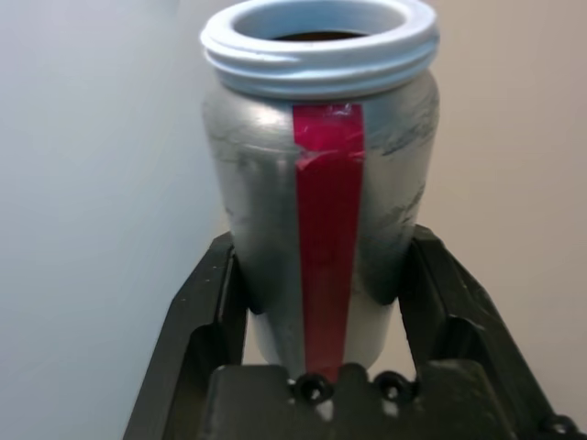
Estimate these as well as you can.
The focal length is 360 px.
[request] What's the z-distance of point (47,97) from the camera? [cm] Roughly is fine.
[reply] 37 centimetres
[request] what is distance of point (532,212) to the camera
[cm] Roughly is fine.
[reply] 21 centimetres
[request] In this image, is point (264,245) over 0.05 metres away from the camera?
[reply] Yep
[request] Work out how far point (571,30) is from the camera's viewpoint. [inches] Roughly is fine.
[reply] 9 inches
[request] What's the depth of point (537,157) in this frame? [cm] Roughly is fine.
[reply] 22 centimetres
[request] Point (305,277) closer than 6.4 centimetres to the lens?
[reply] Nope
